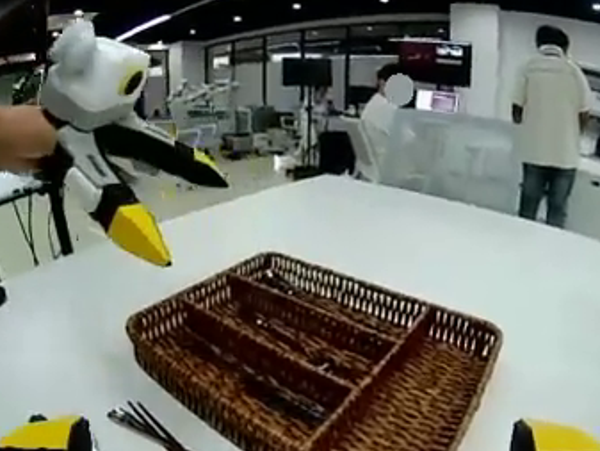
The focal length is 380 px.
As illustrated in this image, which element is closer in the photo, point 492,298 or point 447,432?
point 447,432

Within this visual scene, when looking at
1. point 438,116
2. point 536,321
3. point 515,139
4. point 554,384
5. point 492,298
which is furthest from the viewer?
point 438,116

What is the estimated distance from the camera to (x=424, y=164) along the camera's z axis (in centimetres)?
111.1

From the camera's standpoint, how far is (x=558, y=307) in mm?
490

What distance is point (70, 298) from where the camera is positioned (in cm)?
51.2

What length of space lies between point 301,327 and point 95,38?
14.76 inches

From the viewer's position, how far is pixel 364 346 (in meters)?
0.392

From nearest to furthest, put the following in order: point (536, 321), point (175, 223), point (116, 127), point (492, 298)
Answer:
1. point (116, 127)
2. point (536, 321)
3. point (492, 298)
4. point (175, 223)

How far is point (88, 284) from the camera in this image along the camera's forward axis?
21.99 inches

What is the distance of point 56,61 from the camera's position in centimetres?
21.6

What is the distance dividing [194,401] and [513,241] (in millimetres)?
734

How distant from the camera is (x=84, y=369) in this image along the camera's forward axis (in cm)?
36.6

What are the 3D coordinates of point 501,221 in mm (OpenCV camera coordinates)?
(519, -18, 873)

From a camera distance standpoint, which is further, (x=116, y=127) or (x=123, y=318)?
(x=123, y=318)

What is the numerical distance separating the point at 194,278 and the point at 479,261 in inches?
20.14

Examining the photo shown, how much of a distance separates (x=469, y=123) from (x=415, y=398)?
3.067 feet

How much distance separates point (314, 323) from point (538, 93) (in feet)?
6.498

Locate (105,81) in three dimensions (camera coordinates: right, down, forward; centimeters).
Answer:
(-14.0, -10.8, 23.4)

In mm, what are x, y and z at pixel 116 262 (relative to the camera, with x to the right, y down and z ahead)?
(-340, 64, 636)

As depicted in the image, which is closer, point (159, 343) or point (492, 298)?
point (159, 343)

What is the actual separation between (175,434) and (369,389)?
18.6 centimetres

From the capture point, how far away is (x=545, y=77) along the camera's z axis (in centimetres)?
162.2

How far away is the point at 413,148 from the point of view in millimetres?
1128
